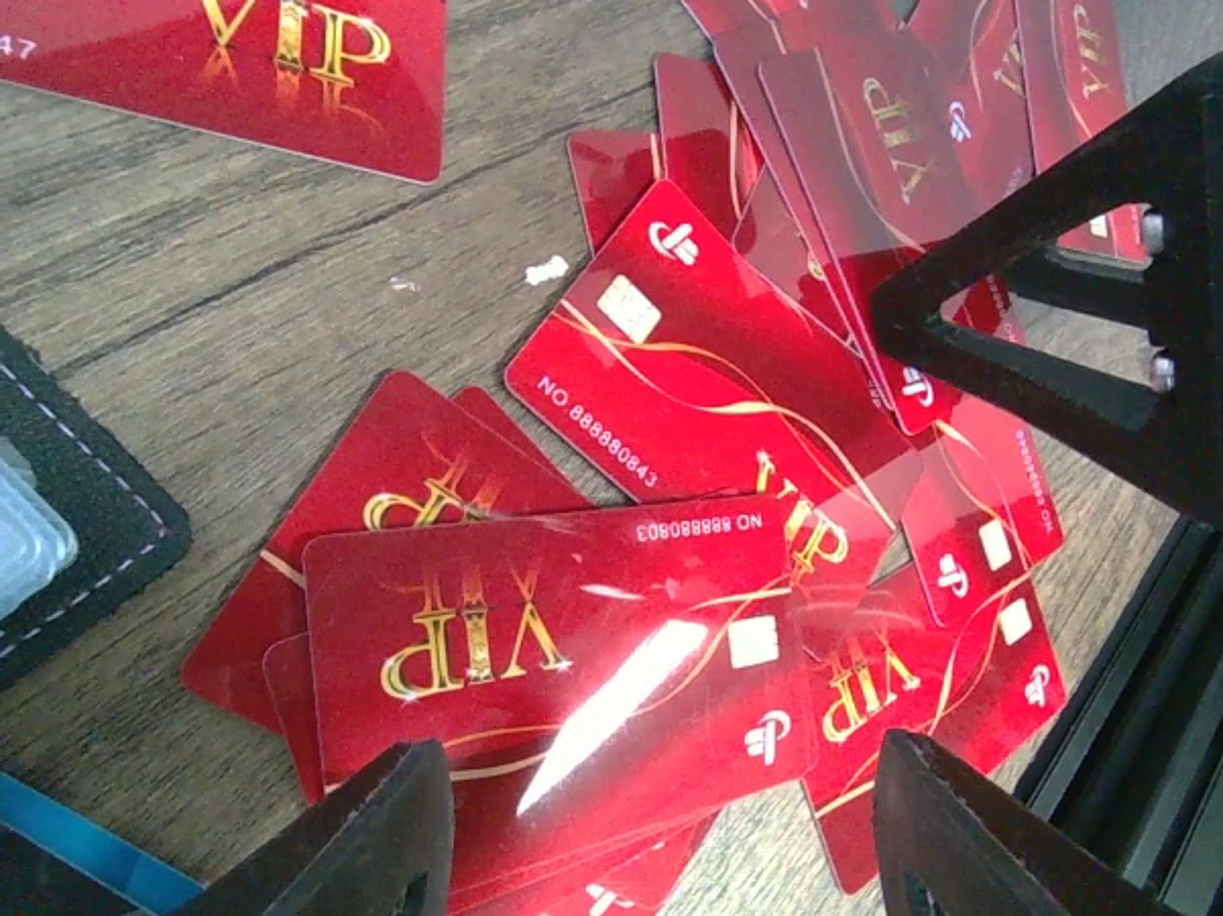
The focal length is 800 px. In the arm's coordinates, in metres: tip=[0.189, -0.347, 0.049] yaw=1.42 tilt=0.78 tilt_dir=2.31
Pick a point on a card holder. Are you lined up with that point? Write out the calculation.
Card holder: pixel (129, 524)
Going straight down, the gripper lands at: (543, 744)
Gap right in the picture ≈ -0.057 m
Gap up in the picture ≈ 0.032 m
Picture right, in the arm's axes = (cos(yaw), sin(yaw)) = (cos(1.42), sin(1.42)) = (0.150, 0.989)
Picture up, in the arm's axes = (-sin(yaw), cos(yaw)) = (-0.989, 0.150)
Move = gap right · picture right + gap up · picture up = -0.057 · (0.150, 0.989) + 0.032 · (-0.989, 0.150) = (-0.040, -0.052) m
Goal = tip + move = (0.189, -0.347) + (-0.040, -0.052) = (0.149, -0.399) m
Length of the move = √((-0.040)² + (-0.052)²) = 0.066 m
Lined up (within 0.02 m)? 0.066 ≥ 0.02, so no
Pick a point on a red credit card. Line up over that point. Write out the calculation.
Red credit card: pixel (336, 82)
Going straight down, the gripper lands at: (543, 744)
Gap right in the picture ≈ -0.036 m
Gap up in the picture ≈ 0.103 m
Picture right, in the arm's axes = (cos(yaw), sin(yaw)) = (cos(1.42), sin(1.42)) = (0.150, 0.989)
Picture up, in the arm's axes = (-sin(yaw), cos(yaw)) = (-0.989, 0.150)
Move = gap right · picture right + gap up · picture up = -0.036 · (0.150, 0.989) + 0.103 · (-0.989, 0.150) = (-0.107, -0.020) m
Goal = tip + move = (0.189, -0.347) + (-0.107, -0.020) = (0.082, -0.367) m
Length of the move = √((-0.107)² + (-0.020)²) = 0.109 m
Lined up before the move (within 0.02 m)? 0.109 ≥ 0.02, so no
